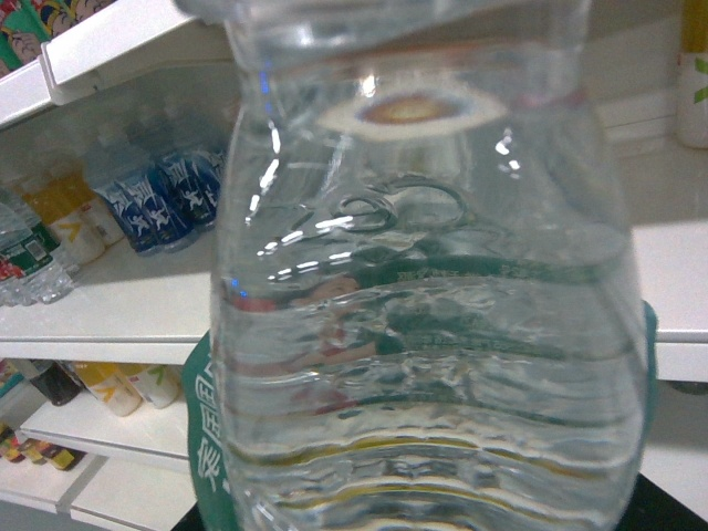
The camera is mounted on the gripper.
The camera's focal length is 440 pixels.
Check which of the spot at pixel (678,343) and the spot at pixel (662,159) is farther from the camera. The spot at pixel (662,159)
How do the spot at pixel (115,43) and the spot at pixel (91,282) compare, which is closer to the camera? The spot at pixel (115,43)
is the spot at pixel (10,303) behind the spot at pixel (81,462) depth-wise
True or false? False
How far is it from the spot at pixel (662,159) over to the spot at pixel (678,343)? 286 millimeters
Work out how far the spot at pixel (81,462) is from the spot at pixel (10,303). 653 millimeters
How far apart are the spot at pixel (658,163) and the spot at pixel (91,282) in real space, point to point? 885 millimeters
How far from the camera would you say the spot at pixel (658,163) is? 479 millimeters
